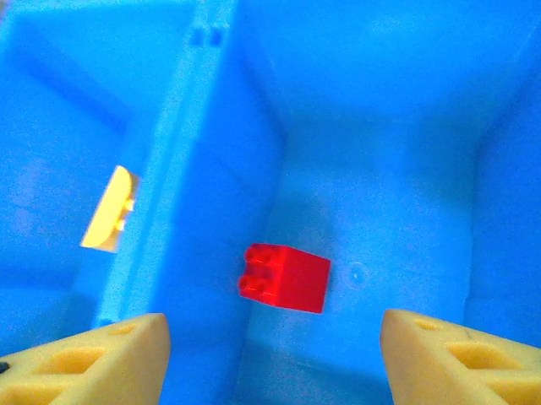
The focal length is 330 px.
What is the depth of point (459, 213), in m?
0.199
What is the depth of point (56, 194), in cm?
24.8
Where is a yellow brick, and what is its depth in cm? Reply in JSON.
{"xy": [111, 211], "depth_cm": 23.7}
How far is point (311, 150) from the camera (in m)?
0.240
